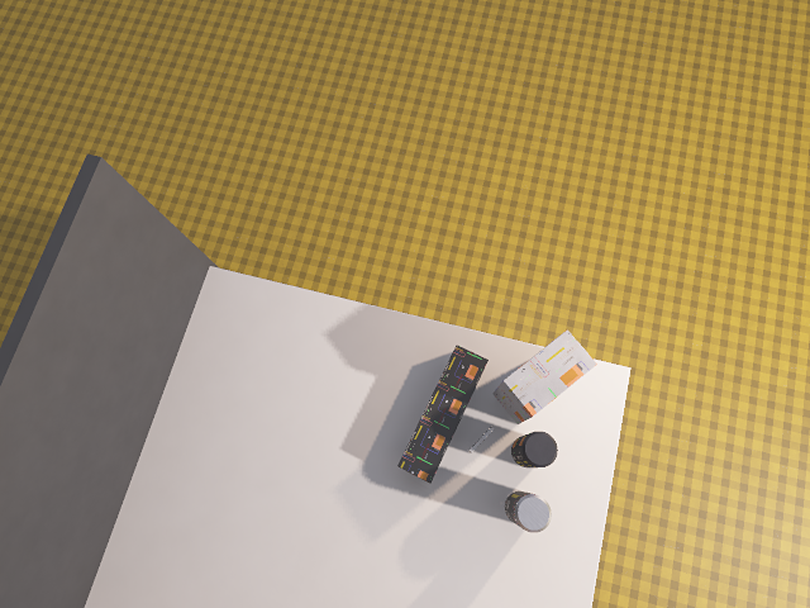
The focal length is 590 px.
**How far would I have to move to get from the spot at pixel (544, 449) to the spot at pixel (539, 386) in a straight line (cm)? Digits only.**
9.3

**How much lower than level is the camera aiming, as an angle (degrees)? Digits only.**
74

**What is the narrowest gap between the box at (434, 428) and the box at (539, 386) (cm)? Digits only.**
3.1

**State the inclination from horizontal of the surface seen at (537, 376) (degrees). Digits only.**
0

